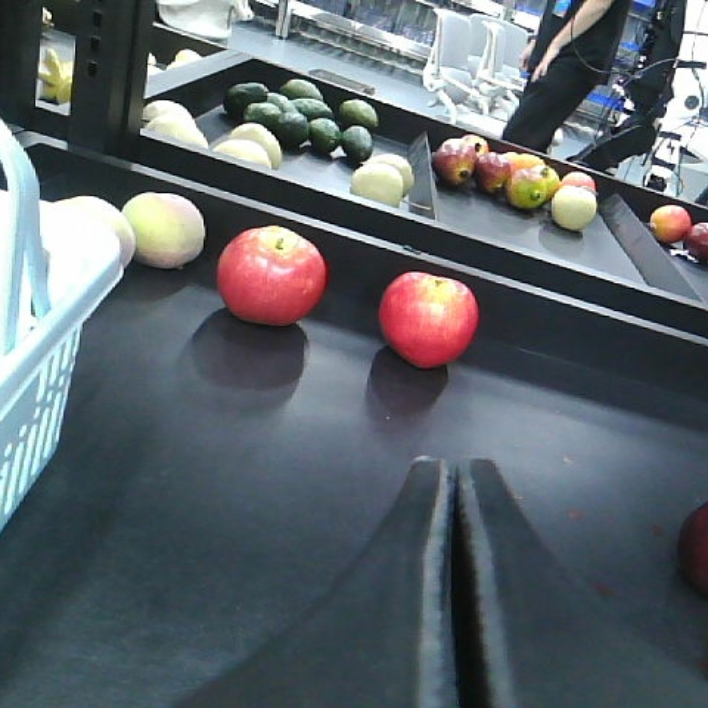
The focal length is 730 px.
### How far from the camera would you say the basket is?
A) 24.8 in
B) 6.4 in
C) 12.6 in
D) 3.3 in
C) 12.6 in

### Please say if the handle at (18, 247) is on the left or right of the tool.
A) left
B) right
A) left

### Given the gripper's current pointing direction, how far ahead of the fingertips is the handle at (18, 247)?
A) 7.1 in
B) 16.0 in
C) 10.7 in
A) 7.1 in

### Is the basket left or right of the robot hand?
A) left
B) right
A) left

